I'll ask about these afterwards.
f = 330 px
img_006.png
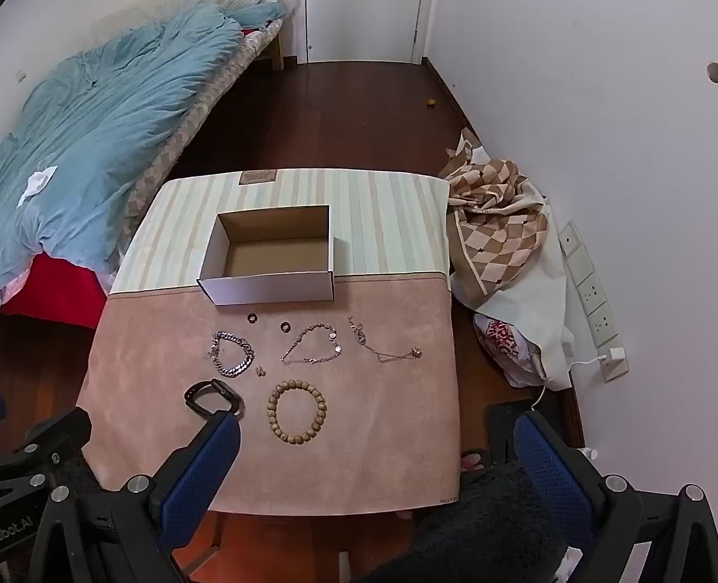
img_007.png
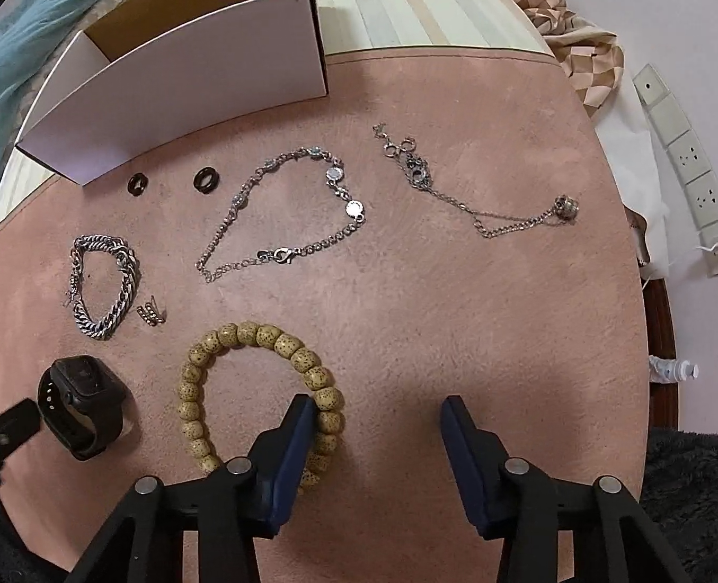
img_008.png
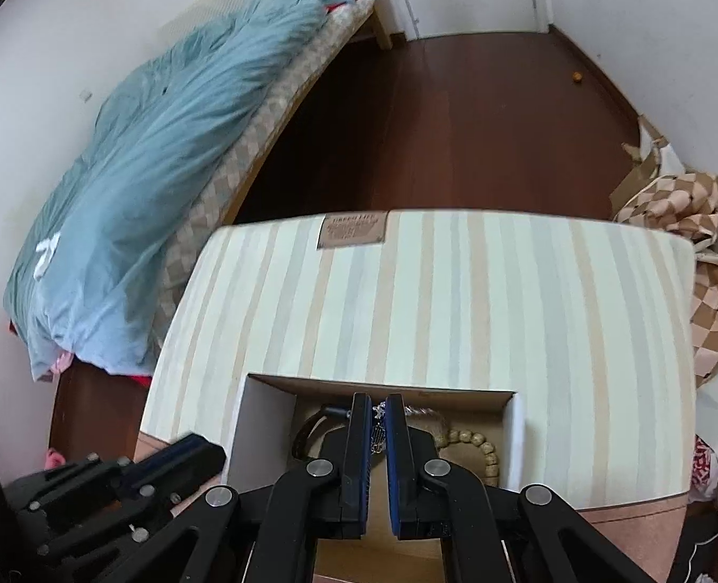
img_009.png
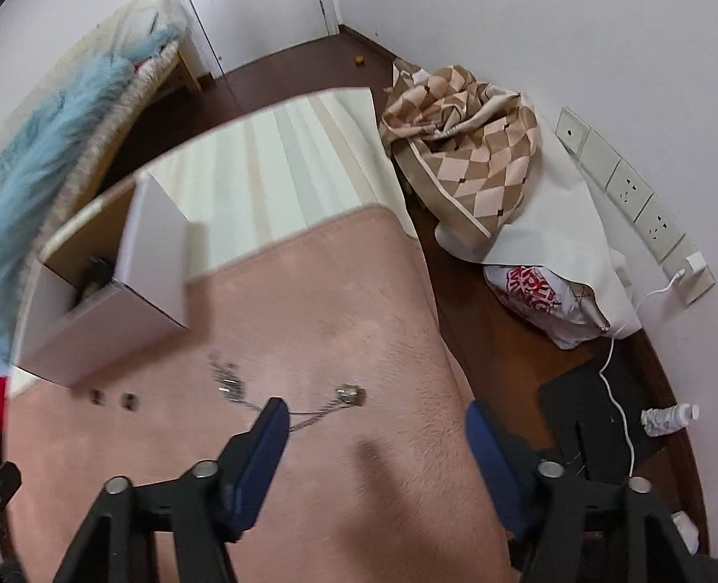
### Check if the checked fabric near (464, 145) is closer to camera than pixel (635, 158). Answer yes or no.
No.

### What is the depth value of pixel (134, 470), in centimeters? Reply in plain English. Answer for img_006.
31.5 centimeters from the camera.

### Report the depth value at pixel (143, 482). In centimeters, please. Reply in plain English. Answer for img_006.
Estimated at 6.2 centimeters.

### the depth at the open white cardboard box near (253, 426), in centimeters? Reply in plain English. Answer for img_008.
I'd say 21.0 centimeters.

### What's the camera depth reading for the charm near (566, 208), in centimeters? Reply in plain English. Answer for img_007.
It's roughly 13.1 centimeters from the lens.

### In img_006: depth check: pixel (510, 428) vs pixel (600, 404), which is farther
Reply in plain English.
I think pixel (510, 428).

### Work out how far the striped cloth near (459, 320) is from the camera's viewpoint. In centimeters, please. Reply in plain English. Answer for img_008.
Roughly 25.1 centimeters.

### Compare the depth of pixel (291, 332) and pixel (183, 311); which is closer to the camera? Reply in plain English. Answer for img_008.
It's pixel (291, 332).

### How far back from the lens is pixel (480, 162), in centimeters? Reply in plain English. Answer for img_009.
It's roughly 58.5 centimeters from the lens.

